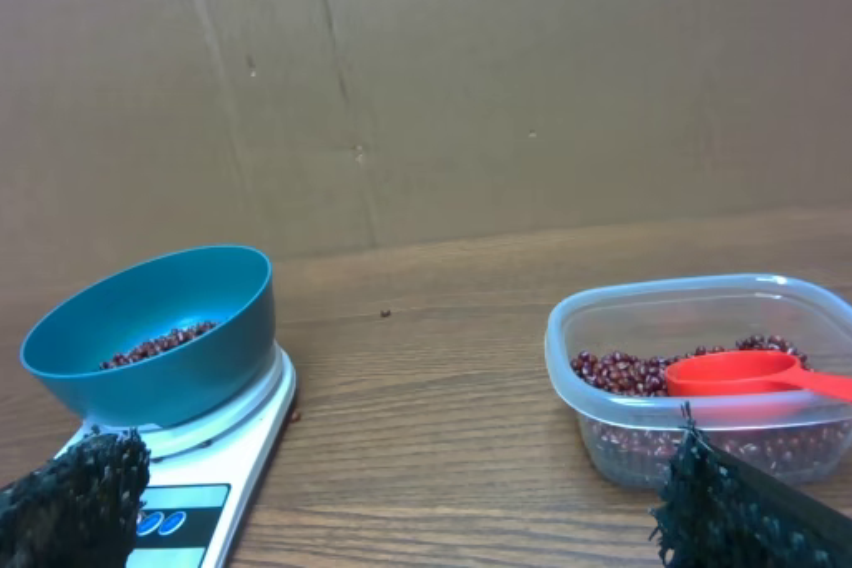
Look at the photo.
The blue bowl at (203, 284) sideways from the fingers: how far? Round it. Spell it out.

Left: seven inches.

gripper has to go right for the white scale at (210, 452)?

No.

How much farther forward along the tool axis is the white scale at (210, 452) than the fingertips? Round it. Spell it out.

Seven inches.

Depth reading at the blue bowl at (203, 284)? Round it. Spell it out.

Eighteen inches.

